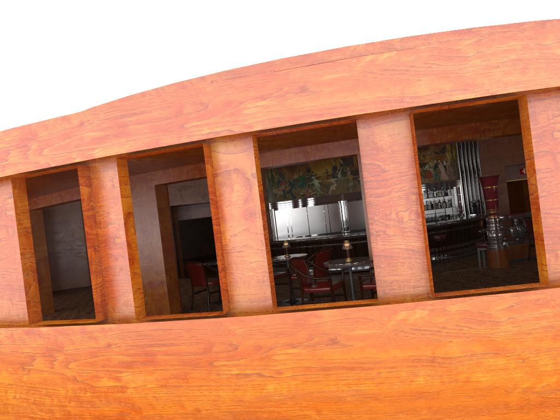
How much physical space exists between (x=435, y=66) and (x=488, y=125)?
300cm

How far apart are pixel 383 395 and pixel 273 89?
2.51 meters

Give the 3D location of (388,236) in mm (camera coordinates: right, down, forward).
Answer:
(872, 159, 3894)

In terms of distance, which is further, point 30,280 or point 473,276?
point 473,276

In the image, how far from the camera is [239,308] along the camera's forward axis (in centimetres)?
415

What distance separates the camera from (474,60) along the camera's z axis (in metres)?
3.58

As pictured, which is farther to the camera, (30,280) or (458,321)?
(30,280)

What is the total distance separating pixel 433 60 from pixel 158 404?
3.57m

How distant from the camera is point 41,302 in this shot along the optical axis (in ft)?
30.9

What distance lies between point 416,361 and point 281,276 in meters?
4.14

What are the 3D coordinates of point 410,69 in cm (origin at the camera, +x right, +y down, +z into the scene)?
(98, -110, 364)

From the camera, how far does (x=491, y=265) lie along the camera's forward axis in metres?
8.57

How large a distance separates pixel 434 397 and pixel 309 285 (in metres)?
2.69

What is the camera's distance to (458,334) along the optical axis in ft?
11.9

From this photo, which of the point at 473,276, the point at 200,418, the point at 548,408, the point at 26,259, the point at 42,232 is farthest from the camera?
the point at 42,232

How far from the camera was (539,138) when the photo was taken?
12.3 ft

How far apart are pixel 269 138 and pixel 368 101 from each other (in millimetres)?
1954

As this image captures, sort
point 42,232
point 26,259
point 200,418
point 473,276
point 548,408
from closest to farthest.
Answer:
point 548,408, point 200,418, point 26,259, point 473,276, point 42,232

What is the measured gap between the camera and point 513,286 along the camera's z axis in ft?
12.3

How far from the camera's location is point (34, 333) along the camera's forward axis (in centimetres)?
460

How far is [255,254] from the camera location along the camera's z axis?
4.11m

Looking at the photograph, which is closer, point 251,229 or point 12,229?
point 251,229

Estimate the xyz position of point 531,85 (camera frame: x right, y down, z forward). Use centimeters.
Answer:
(184, -96, 356)
